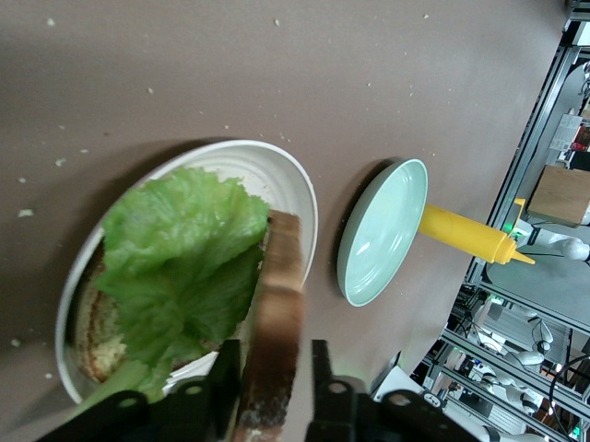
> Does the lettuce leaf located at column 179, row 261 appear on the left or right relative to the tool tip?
Left
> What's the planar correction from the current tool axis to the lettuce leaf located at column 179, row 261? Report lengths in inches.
Left 2.1 inches, up 1.6 inches
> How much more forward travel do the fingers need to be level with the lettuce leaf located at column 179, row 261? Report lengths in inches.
Approx. 1.1 inches
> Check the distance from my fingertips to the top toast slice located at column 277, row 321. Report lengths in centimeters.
Approx. 4.8 centimeters
